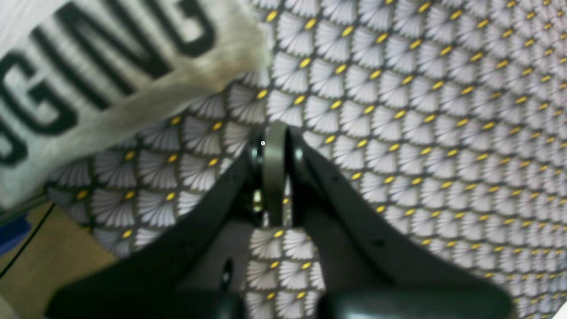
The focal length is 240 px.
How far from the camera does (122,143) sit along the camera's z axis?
0.162 m

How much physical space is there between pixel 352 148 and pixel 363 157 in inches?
0.46

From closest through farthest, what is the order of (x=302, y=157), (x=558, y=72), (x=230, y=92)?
(x=302, y=157), (x=230, y=92), (x=558, y=72)

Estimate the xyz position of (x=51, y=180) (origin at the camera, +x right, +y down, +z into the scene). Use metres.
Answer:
(-0.150, 0.014, 0.155)

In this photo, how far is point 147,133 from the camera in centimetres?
16.3

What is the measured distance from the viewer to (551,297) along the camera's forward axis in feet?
0.858

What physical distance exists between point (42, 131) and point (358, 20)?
217mm

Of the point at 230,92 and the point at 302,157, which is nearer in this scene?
the point at 302,157

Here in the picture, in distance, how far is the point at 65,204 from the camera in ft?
0.519

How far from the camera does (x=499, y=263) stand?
238mm

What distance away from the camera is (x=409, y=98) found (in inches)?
7.48

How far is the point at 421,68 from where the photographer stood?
18.7 centimetres

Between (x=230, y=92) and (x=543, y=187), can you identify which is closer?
(x=230, y=92)

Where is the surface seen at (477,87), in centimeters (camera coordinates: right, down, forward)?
(15.8, -5.9, 19.8)

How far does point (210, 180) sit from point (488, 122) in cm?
23.4

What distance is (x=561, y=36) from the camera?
0.199 m

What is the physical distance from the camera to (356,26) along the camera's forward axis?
6.83 inches

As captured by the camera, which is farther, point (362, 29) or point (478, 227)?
point (478, 227)

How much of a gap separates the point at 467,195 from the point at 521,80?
10.7cm

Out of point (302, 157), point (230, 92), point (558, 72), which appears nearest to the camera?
point (302, 157)

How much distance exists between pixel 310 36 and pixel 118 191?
6.70 inches

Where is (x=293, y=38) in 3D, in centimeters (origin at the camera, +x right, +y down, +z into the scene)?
(0.7, -8.4, 16.8)

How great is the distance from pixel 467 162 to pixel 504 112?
0.052 meters
